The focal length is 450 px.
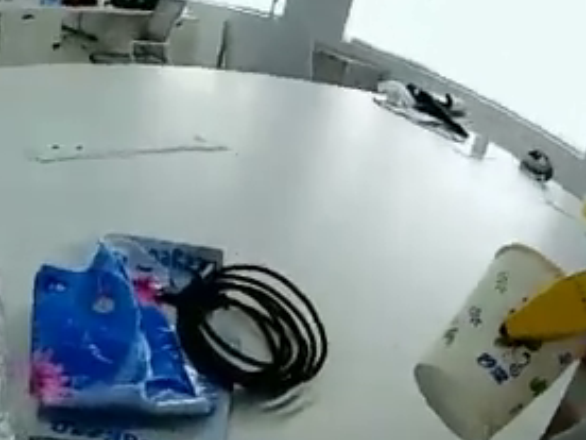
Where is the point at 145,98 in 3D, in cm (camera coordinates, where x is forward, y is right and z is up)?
(82.8, -28.0, 24.5)

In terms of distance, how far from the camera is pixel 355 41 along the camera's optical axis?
2.946 metres

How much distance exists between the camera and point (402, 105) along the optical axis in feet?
5.707

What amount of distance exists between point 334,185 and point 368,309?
0.292 meters

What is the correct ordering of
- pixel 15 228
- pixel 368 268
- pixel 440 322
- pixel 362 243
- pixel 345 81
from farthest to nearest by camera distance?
pixel 345 81
pixel 362 243
pixel 368 268
pixel 440 322
pixel 15 228

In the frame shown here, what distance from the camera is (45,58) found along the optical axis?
2.793 meters

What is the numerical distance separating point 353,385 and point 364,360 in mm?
33

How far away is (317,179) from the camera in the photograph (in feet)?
2.234

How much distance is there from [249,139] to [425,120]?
104.3 cm

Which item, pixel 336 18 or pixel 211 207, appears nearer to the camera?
pixel 211 207

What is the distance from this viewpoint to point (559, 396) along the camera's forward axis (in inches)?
15.49

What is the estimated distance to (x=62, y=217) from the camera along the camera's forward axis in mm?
393

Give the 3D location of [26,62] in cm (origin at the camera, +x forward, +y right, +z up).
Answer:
(265.8, -182.4, 120.4)

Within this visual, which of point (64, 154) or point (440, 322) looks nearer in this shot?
point (440, 322)

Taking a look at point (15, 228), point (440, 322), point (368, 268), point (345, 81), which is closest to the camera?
point (15, 228)

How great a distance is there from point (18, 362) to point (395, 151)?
0.914m

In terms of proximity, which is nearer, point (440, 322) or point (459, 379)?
point (459, 379)

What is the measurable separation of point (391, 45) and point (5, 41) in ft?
8.489

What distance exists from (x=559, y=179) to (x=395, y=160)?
1.688 m

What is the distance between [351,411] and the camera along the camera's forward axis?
0.297 m

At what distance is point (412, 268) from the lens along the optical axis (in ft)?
1.707

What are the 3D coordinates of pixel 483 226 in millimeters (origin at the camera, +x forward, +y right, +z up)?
(765, 347, -2)

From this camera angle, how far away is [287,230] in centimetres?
50.3
